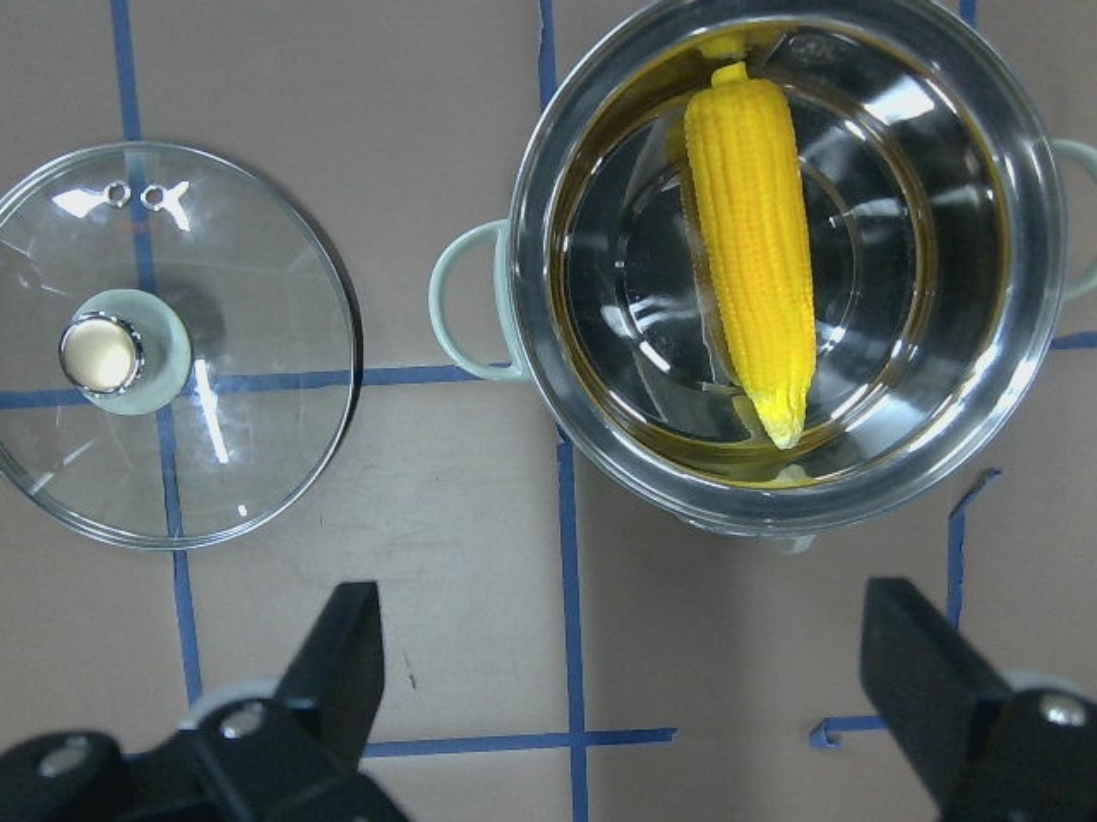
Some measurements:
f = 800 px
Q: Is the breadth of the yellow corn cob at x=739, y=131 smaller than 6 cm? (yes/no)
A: Yes.
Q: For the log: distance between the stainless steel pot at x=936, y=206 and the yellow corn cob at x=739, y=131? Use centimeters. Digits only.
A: 10.7
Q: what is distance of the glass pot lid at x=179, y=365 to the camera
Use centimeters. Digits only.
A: 43.7
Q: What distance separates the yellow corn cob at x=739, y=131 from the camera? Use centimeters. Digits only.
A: 37.0
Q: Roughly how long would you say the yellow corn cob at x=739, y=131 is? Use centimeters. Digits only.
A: 18.6
